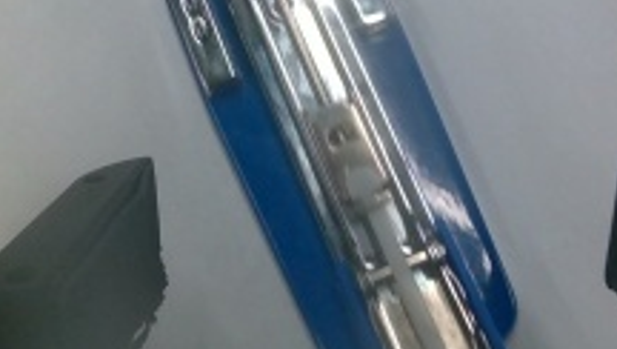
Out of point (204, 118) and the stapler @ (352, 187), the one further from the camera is point (204, 118).
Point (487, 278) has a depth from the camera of 14.2 cm.
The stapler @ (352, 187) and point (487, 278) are 4.0 cm apart.
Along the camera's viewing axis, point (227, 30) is 15.7 cm out.
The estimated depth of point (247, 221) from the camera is 16.2 cm.
